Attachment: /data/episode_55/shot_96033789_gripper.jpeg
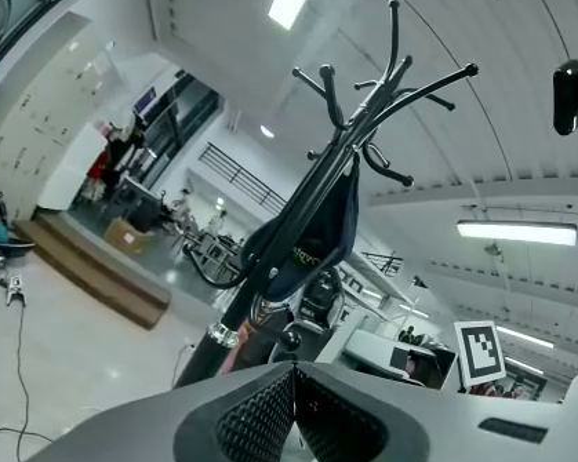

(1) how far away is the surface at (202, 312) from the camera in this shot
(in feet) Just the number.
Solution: 8.4
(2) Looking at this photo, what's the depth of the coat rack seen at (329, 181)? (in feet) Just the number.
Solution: 1.1
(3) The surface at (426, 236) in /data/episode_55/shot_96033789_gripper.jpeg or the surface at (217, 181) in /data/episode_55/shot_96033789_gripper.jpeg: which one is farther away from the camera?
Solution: surface at (217, 181) in /data/episode_55/shot_96033789_gripper.jpeg
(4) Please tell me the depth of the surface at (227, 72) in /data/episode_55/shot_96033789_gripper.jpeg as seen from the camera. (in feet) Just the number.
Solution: 7.4
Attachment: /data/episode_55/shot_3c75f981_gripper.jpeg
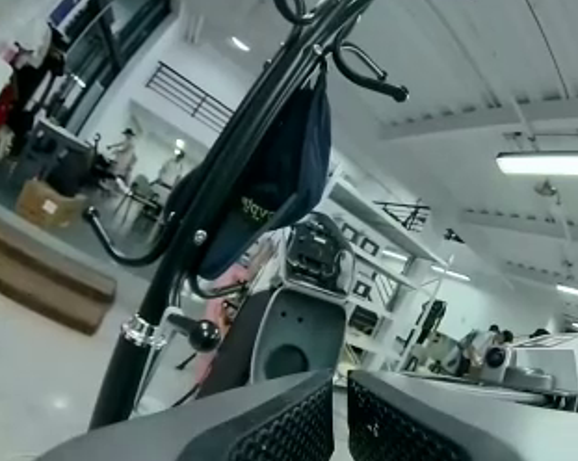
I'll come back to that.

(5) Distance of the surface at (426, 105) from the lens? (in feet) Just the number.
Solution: 7.3
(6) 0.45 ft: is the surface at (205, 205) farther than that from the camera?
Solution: yes
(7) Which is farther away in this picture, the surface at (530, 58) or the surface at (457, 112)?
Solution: surface at (457, 112)
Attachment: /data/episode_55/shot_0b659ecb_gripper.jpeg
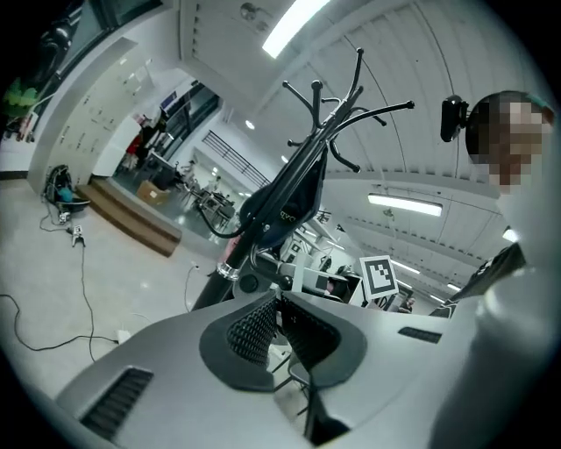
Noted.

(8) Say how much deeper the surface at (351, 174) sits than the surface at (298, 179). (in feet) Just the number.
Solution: 6.2
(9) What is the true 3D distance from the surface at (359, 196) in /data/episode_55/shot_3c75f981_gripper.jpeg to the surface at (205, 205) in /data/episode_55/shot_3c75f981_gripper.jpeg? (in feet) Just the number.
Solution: 7.2
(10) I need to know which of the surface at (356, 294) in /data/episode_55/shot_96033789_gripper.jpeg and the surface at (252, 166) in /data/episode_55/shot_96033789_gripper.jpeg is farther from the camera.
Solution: surface at (252, 166) in /data/episode_55/shot_96033789_gripper.jpeg
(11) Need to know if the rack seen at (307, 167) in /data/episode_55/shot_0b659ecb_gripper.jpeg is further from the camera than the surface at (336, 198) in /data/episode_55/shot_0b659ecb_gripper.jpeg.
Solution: no
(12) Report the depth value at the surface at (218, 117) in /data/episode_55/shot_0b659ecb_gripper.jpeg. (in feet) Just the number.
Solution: 17.4
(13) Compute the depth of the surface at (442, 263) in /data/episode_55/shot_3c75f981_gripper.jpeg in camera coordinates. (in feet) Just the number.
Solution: 9.7
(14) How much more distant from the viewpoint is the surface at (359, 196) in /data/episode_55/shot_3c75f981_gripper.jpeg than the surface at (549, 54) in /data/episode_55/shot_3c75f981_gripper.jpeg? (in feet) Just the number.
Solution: 4.2
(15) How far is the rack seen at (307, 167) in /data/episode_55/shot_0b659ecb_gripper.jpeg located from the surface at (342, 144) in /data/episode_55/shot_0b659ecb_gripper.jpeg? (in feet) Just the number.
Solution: 7.0
